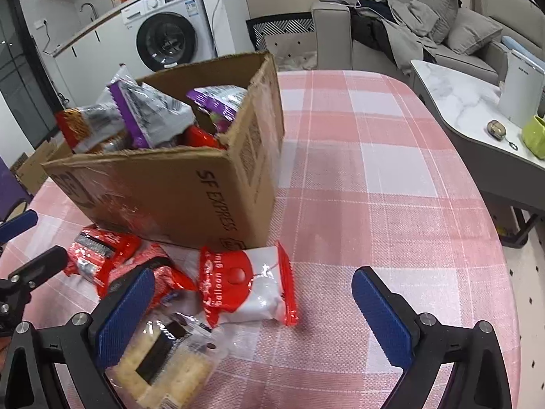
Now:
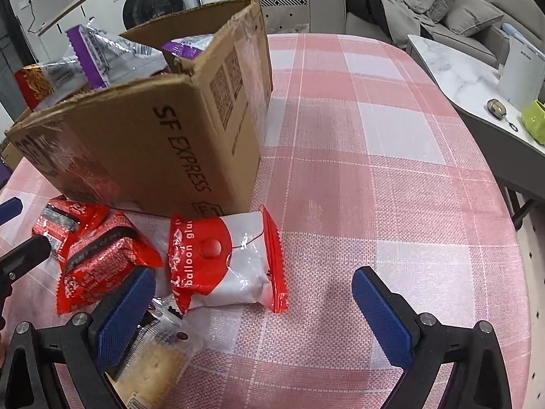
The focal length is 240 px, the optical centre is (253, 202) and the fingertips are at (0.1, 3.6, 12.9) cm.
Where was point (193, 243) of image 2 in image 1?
[222, 271]
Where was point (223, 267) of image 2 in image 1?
[246, 290]
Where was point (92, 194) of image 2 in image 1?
[126, 226]
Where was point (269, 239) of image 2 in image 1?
[283, 268]
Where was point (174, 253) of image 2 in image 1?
[206, 279]
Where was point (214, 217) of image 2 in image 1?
[238, 250]
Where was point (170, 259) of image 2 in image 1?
[200, 284]
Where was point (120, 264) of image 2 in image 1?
[159, 288]
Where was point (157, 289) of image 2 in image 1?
[187, 308]
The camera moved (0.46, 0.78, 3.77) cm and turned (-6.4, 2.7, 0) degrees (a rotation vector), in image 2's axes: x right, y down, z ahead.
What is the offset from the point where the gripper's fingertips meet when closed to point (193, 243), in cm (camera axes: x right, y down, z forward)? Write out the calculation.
In image 1: (222, 271)
Lens distortion: too large to triangulate
Estimated depth ≈ 14.4 cm
Right of the camera ≈ -3.7 cm
Down from the camera ≈ 2.6 cm
From the fingertips = (right, down, depth) - fingertips = (-3.7, 2.6, 14.4) - (0.1, 3.6, 12.9) = (-3.8, -1.0, 1.5) cm
Between the fingers? no
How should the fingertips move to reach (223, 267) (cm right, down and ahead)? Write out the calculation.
In image 1: (246, 290)
Lens distortion: too large to triangulate
Estimated depth ≈ 13.6 cm
Right of the camera = (x - centre x) * depth / focal length = (223 - 253) * 13.6 / 240 = -1.7 cm
Down from the camera = (y - centre y) * depth / focal length = (267 - 202) * 13.6 / 240 = 3.7 cm
From the fingertips = (right, down, depth) - fingertips = (-1.7, 3.7, 13.6) - (0.1, 3.6, 12.9) = (-1.8, 0.1, 0.7) cm
Between the fingers? maybe
